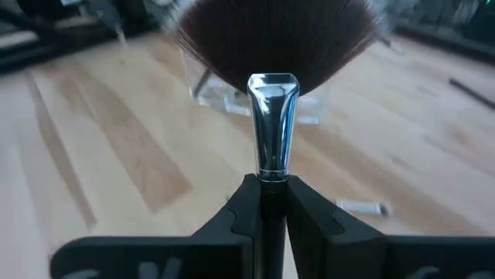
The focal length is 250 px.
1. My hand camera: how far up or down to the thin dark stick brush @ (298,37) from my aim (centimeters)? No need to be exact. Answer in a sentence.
That's 6 cm up, gripper frame.
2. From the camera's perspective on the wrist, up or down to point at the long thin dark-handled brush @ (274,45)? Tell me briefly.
In the picture, up.
